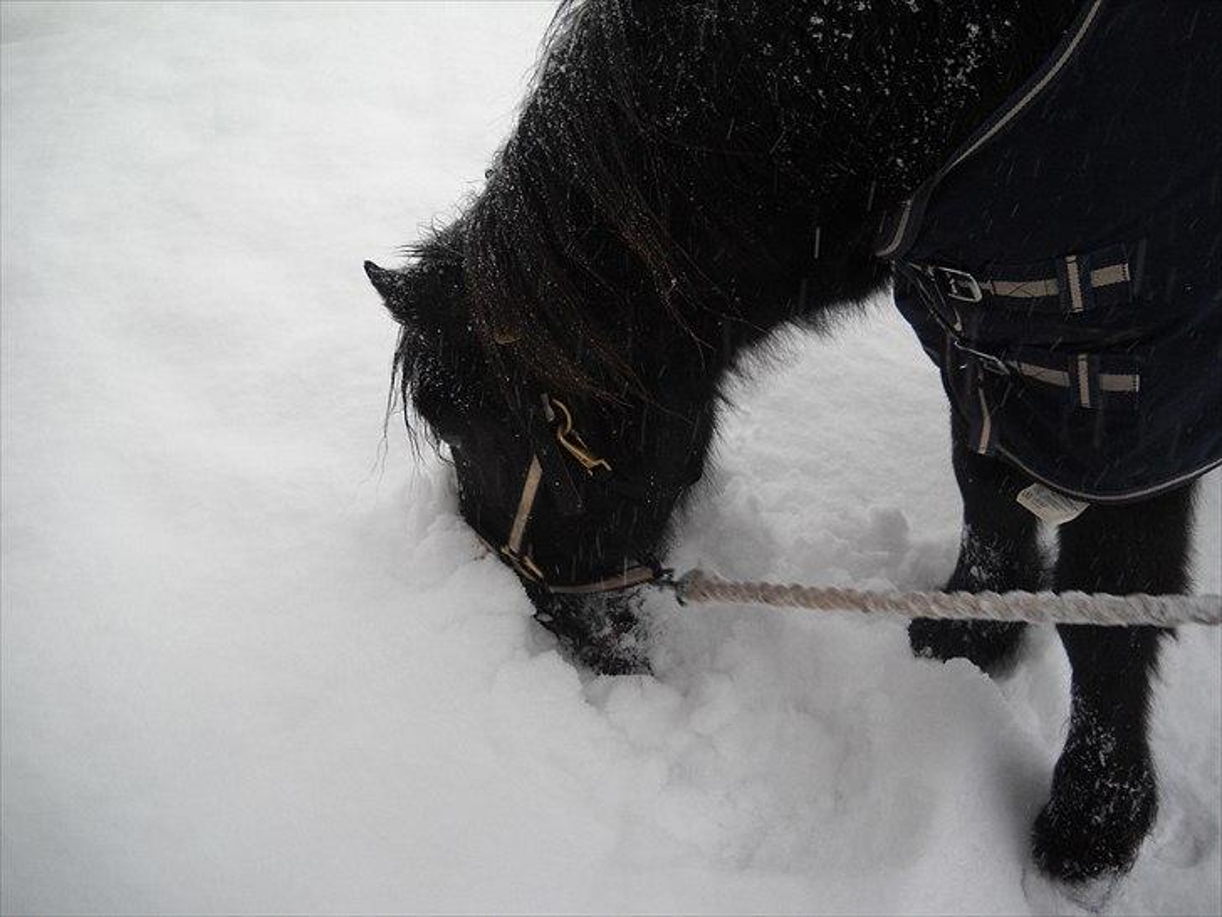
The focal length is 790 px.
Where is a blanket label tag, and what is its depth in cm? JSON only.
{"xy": [1051, 504], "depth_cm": 76.0}
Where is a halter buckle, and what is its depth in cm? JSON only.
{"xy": [574, 439], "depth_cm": 82.0}
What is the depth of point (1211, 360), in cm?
63.7
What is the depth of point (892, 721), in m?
0.980
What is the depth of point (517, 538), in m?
0.915
